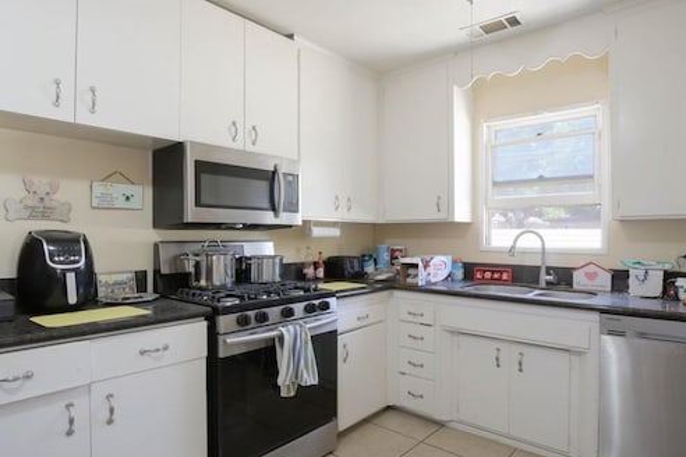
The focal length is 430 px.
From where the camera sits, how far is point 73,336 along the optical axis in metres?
1.48

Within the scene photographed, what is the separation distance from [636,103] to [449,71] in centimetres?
116

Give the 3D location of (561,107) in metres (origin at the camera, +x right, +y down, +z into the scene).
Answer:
(1.45, -0.80, 2.92)

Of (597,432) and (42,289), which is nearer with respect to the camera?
(42,289)

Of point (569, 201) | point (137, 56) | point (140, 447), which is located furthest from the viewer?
point (569, 201)

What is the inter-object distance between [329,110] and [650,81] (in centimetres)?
183

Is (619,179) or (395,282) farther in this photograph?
(395,282)

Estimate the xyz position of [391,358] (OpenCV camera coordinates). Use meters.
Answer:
(0.32, 0.87, 2.89)

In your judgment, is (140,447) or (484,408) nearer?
(140,447)

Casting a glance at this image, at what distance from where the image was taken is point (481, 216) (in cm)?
325

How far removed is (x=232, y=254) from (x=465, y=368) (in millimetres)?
1536

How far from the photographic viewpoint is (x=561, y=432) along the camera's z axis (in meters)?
2.28

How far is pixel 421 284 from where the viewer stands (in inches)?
113

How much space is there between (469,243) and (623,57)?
149 centimetres

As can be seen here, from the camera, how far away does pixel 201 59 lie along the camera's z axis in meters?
2.21

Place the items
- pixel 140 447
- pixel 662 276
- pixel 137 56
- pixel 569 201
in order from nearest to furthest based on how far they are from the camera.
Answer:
pixel 140 447 < pixel 137 56 < pixel 662 276 < pixel 569 201

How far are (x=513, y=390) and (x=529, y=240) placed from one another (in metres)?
1.10

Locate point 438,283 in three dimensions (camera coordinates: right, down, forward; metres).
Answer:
(0.65, 0.38, 2.98)

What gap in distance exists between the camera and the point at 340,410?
8.26 ft

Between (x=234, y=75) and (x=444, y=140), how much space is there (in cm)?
151

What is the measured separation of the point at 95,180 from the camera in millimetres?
2132

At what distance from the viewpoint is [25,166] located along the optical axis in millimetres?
1923

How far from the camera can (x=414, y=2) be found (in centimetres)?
234
